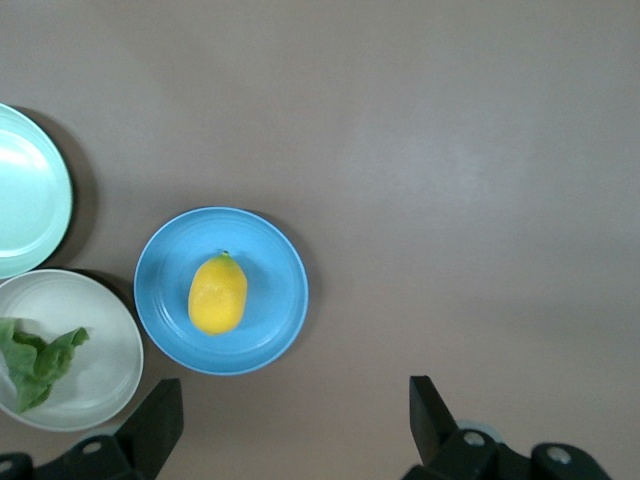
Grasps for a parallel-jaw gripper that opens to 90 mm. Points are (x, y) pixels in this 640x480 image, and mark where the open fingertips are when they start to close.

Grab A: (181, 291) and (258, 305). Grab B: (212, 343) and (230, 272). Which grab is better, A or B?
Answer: A

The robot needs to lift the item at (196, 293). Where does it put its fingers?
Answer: [[184, 290], [256, 293]]

